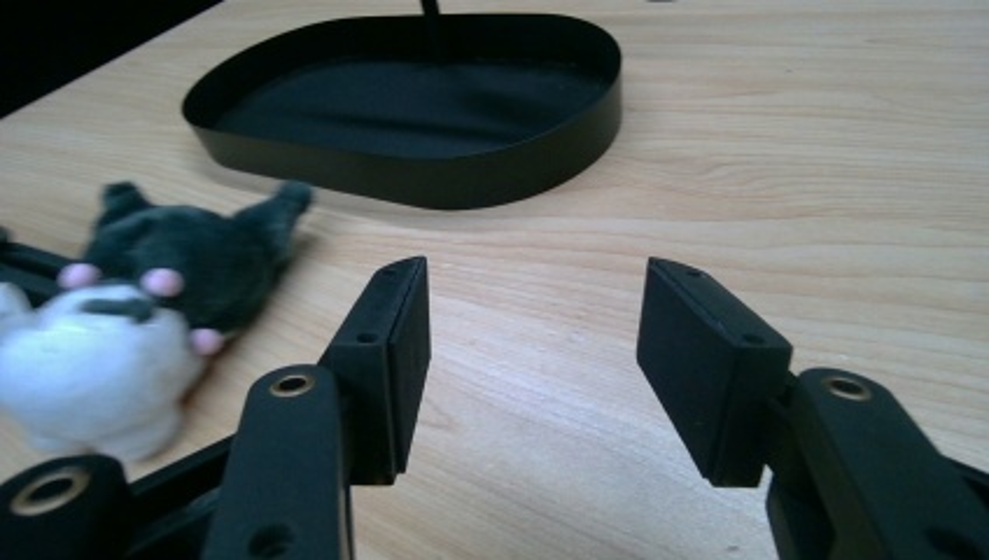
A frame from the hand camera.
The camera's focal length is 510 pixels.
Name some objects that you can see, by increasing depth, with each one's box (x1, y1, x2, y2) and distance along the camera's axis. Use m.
1. black and white plush toy: [0, 182, 310, 460], 0.160 m
2. black oval tray: [182, 14, 620, 210], 0.311 m

